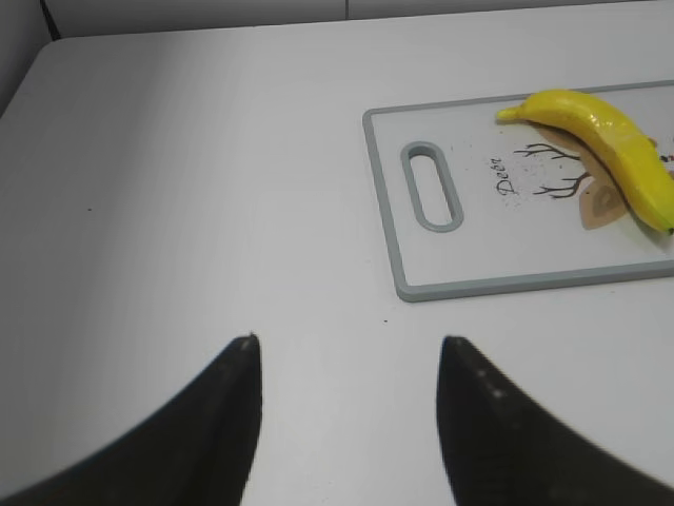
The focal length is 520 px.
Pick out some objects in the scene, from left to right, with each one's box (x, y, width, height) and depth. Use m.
1. white cutting board: [363, 82, 311, 219], 0.428 m
2. yellow banana: [497, 90, 177, 143], 0.425 m

